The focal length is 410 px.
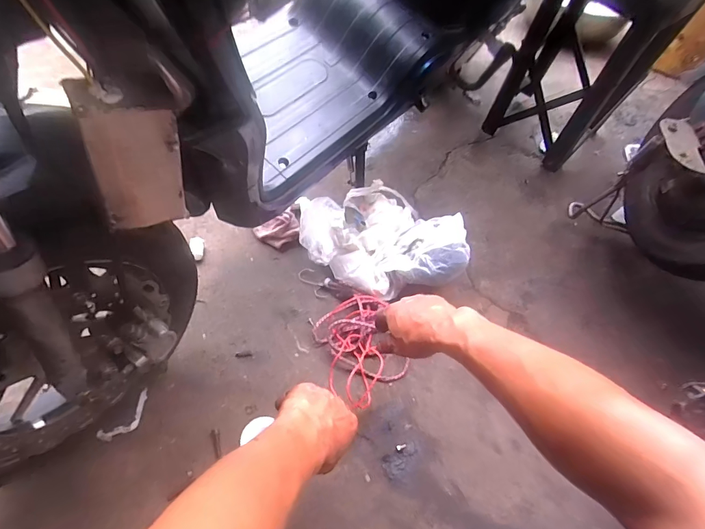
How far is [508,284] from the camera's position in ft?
2.61

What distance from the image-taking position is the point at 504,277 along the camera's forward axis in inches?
31.67

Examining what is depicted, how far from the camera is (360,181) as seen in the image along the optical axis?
31.54 inches

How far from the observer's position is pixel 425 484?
576mm

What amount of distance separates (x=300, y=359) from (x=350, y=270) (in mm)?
170

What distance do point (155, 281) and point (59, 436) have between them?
0.23 meters

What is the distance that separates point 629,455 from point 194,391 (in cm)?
57.1

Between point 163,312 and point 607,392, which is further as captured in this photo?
point 163,312

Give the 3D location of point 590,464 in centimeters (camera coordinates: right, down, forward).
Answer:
(15.5, 13.0, 26.6)

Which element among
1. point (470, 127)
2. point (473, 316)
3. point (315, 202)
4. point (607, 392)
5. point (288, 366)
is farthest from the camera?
point (470, 127)

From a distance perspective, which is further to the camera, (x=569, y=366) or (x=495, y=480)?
(x=495, y=480)

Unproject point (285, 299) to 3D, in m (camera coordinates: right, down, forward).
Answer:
(-0.123, 0.063, 0.745)

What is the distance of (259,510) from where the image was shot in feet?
0.78

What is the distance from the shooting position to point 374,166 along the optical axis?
0.97m

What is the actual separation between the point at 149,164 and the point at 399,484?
52.9cm

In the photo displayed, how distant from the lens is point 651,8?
811 mm

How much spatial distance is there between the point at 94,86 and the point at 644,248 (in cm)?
82.2

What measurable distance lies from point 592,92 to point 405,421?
0.78m

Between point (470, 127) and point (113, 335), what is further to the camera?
point (470, 127)

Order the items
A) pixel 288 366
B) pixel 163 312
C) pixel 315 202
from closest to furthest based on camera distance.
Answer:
pixel 163 312 → pixel 288 366 → pixel 315 202

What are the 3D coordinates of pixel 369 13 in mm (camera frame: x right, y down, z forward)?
(28, -402, 654)

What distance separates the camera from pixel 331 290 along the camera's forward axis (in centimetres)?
75.5

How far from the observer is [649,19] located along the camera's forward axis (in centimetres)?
82.5
